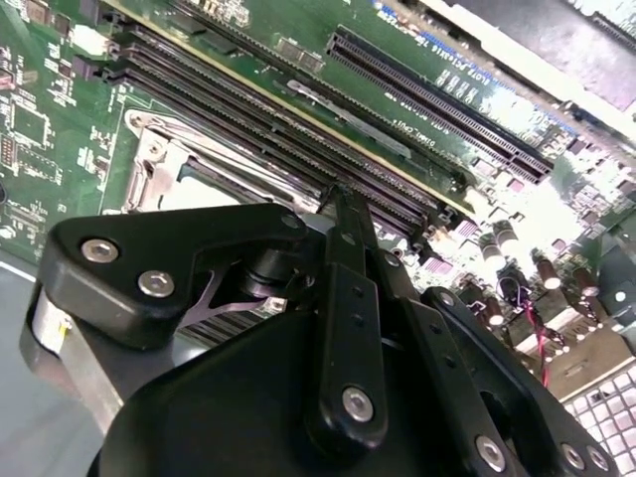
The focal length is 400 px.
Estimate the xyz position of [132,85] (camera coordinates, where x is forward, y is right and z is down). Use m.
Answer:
(0.158, -0.074, -0.060)

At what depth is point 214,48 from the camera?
0.122 metres

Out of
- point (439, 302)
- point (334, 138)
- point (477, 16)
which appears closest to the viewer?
point (477, 16)

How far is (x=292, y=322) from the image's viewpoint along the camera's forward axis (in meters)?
0.085

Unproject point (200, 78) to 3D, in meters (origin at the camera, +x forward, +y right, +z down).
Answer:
(0.148, -0.044, -0.059)

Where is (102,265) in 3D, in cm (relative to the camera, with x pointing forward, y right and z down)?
(7.1, -3.9, 0.6)

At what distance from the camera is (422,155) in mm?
147

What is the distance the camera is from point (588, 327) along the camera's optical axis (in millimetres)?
166

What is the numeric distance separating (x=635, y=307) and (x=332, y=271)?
0.128 metres

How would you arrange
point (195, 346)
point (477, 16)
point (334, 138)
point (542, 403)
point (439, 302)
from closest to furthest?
point (477, 16)
point (542, 403)
point (439, 302)
point (334, 138)
point (195, 346)

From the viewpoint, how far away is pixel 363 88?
0.143m

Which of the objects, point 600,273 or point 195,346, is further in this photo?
point 195,346

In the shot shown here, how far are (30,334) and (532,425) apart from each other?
11.0 centimetres

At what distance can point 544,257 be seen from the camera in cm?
16.9

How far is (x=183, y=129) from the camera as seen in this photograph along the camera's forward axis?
6.39 inches

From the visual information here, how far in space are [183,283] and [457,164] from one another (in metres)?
0.118

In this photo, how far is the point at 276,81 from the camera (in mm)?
126

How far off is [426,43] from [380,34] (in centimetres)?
1.6

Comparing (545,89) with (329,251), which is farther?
(329,251)

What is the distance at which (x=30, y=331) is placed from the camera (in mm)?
81

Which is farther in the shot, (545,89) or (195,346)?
(195,346)

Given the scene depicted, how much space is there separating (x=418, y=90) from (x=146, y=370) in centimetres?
11.5

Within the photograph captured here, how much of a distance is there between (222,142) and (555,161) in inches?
5.12
